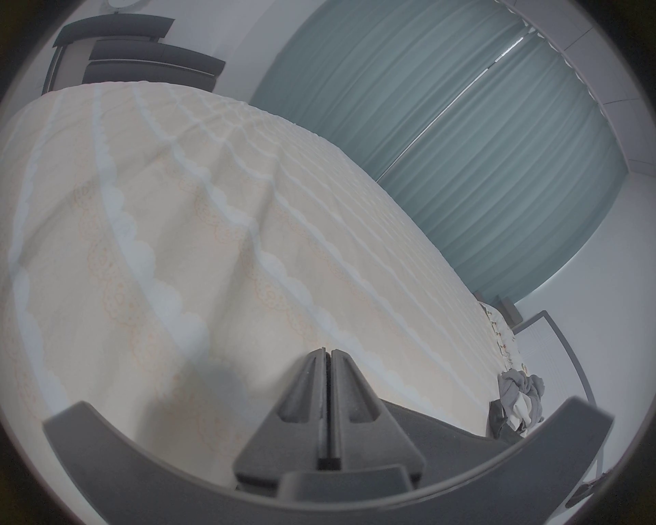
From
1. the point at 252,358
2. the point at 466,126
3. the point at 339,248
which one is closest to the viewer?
the point at 252,358

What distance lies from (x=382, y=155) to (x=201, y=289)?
1.53m

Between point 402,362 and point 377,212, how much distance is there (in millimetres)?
386

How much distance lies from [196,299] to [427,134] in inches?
63.71

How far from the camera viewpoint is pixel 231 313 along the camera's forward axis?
8.8 centimetres

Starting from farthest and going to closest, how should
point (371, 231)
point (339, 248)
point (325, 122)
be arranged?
point (325, 122) > point (371, 231) > point (339, 248)

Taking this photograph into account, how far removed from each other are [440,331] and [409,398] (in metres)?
0.17

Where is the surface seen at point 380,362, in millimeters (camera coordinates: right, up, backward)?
(44, -84, -133)

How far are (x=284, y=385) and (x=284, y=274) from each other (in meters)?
0.07

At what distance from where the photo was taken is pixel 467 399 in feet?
0.61

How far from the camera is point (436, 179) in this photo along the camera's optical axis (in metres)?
1.16

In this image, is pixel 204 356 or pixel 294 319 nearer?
pixel 204 356

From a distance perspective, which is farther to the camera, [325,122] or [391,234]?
[325,122]

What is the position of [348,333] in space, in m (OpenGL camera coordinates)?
(0.017, -0.056, -0.133)

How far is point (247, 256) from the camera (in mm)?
112

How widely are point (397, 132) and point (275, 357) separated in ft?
5.22

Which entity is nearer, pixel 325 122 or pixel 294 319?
pixel 294 319

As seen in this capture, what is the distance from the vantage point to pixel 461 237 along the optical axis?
1.23m

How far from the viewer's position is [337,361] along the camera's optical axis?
3.15 inches

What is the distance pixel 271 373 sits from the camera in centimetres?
8.2

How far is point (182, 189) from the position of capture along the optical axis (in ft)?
0.35

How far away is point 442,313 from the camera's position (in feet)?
1.02

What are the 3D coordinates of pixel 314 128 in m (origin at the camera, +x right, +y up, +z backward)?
(-0.119, 1.201, -1.346)
